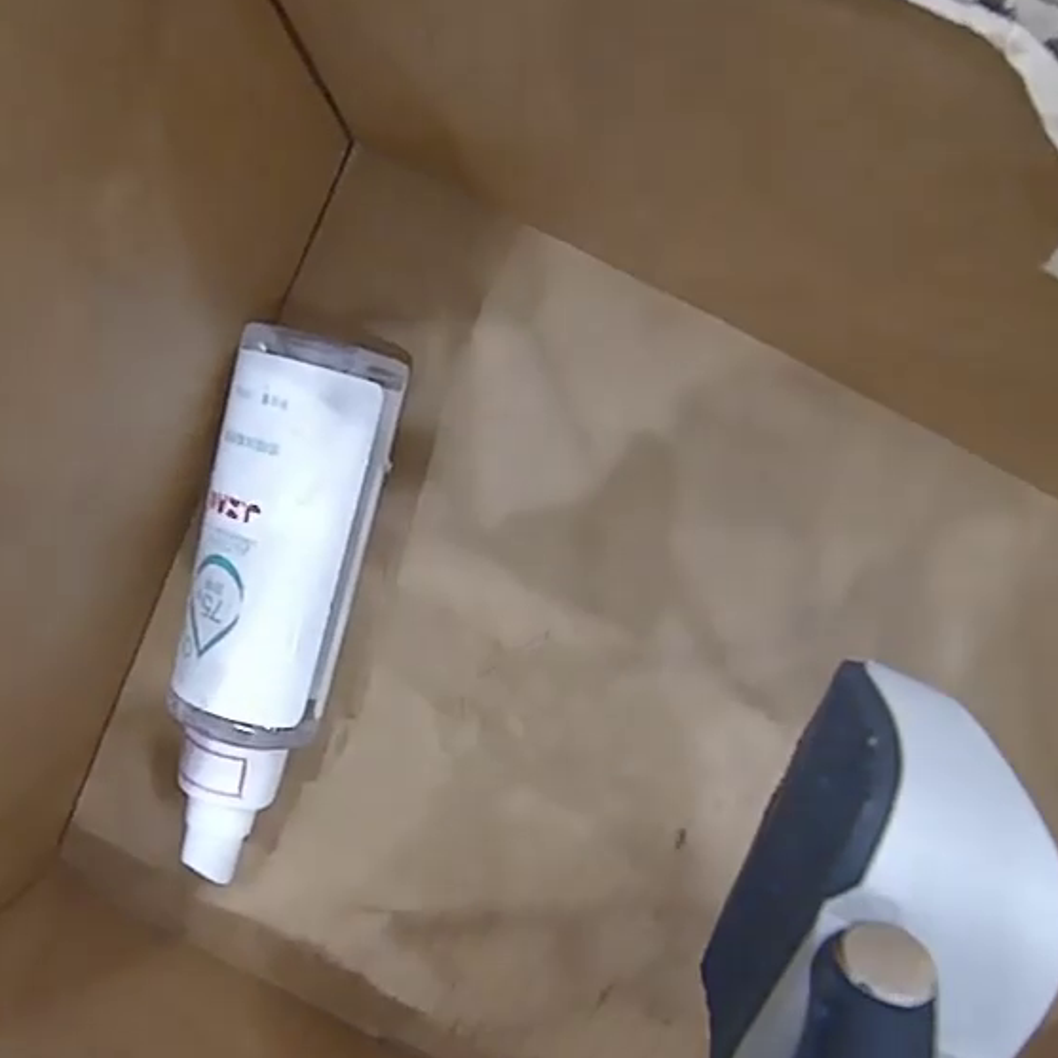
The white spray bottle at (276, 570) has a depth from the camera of 21 centimeters.
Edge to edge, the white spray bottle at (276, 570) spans 4 centimeters.
